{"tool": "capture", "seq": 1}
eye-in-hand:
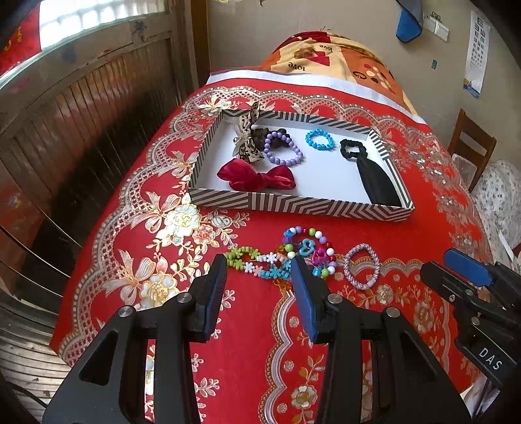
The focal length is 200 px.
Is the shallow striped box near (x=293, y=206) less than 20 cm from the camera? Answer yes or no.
No.
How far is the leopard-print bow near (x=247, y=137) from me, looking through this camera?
The camera is 33.3 cm from the leopard-print bow near (x=247, y=137).
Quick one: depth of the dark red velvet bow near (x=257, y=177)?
It's 26.3 cm away.
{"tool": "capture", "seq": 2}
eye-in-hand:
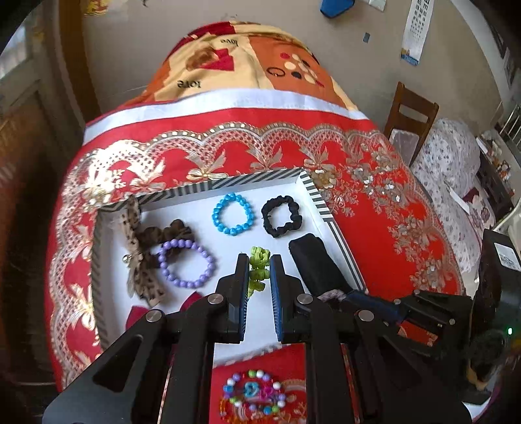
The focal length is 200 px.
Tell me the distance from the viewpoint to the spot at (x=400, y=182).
Maybe 39.8 cm.
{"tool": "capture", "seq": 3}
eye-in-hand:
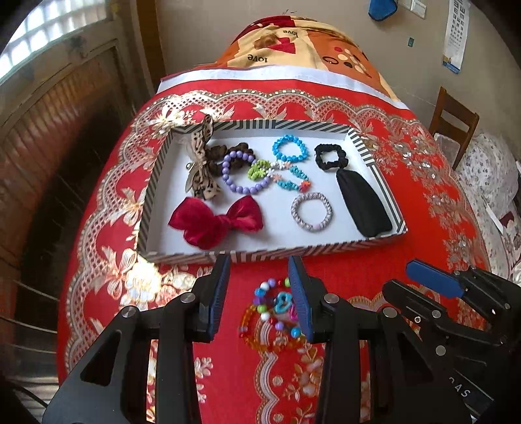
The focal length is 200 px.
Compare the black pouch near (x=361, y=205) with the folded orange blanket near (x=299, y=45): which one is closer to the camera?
The black pouch is closer to the camera.
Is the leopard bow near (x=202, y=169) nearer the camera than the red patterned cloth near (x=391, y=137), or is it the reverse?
Pretty sure it's the leopard bow.
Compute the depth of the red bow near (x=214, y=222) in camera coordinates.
Its depth is about 21.6 cm.
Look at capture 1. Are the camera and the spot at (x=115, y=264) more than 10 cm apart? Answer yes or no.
Yes.
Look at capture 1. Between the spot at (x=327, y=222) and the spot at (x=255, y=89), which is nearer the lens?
Should be the spot at (x=327, y=222).
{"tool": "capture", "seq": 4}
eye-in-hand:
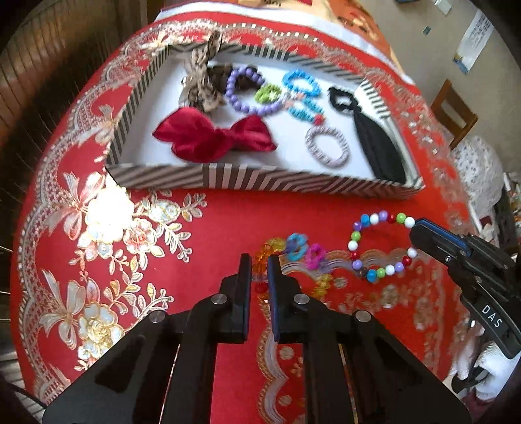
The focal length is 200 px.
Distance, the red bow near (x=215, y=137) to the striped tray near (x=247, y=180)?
~4.3 cm
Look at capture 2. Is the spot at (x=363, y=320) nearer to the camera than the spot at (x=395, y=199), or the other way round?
The spot at (x=363, y=320) is nearer.
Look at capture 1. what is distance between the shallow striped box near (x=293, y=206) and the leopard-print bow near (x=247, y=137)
Roughly 16.1 cm in a straight line.
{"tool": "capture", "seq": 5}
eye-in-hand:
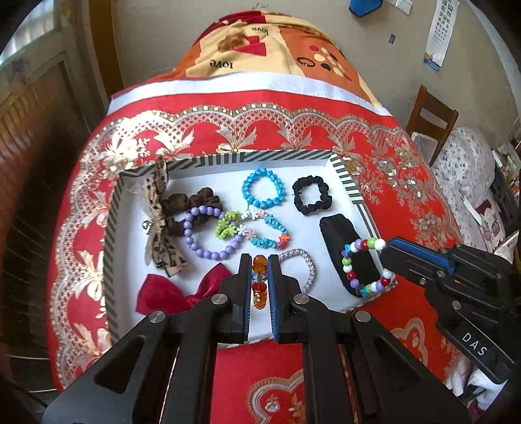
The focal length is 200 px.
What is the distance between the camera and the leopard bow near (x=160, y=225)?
About 21.5 cm from the camera.
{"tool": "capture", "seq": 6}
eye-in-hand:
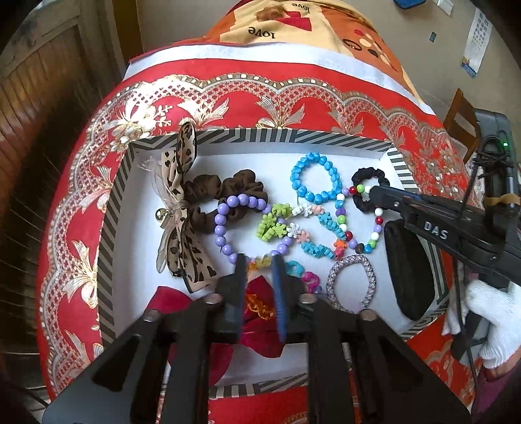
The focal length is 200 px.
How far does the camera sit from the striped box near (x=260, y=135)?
It's 19.9 cm away.
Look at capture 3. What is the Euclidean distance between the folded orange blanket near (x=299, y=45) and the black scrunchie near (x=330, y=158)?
~39.9 cm
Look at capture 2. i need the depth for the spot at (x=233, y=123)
Close to 34.6 cm.
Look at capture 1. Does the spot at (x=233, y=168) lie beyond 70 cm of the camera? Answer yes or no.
No.
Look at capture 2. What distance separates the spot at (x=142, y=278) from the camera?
It's roughly 20.1 cm from the lens.
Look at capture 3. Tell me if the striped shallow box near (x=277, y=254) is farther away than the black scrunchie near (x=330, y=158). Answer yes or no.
No.
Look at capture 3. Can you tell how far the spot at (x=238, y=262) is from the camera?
21.5 cm.
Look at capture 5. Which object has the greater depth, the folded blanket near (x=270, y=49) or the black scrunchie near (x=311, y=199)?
the folded blanket
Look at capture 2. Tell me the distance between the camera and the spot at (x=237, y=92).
Somewhere near 35.4 cm.
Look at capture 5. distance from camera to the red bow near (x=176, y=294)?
It's roughly 17.8 cm from the lens.
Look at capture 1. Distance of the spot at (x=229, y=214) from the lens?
It's roughly 26.4 cm from the lens.
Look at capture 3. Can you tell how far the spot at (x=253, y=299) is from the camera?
It's about 20.1 cm away.
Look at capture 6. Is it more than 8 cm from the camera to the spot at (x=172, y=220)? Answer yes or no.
Yes.
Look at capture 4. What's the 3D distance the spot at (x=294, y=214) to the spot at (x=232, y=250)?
About 6.2 cm.
